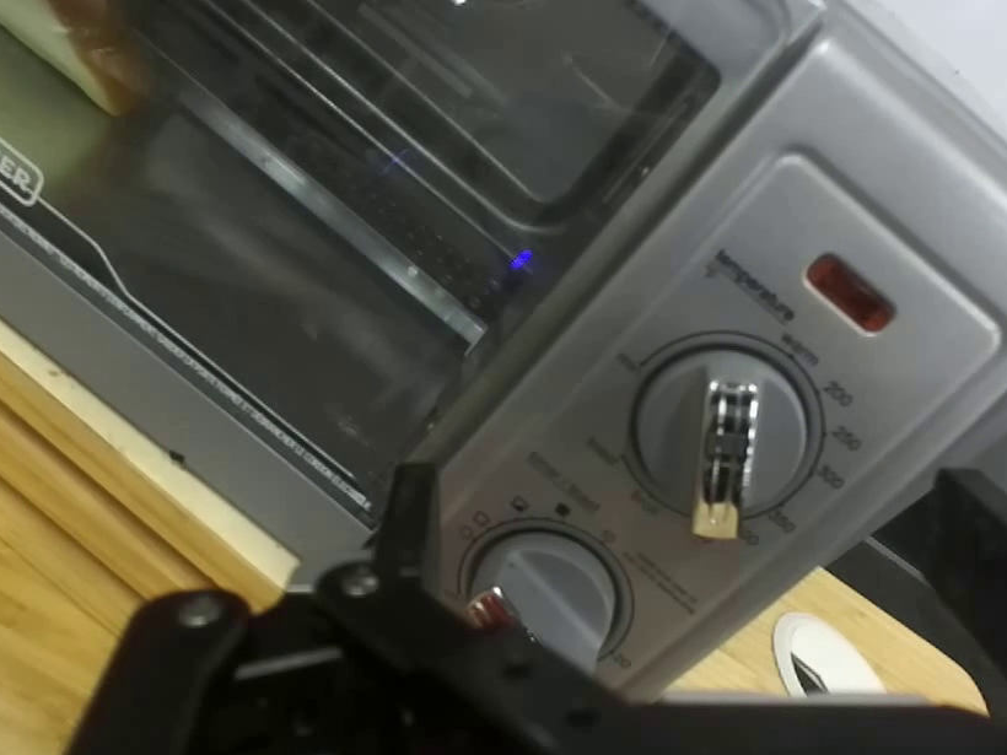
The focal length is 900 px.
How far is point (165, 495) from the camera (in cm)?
22.8
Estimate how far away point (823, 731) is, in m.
0.092
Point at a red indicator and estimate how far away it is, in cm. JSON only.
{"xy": [836, 280], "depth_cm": 18.5}
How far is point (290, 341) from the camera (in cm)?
28.1
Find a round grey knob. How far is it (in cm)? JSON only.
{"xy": [548, 575], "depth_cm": 20.9}
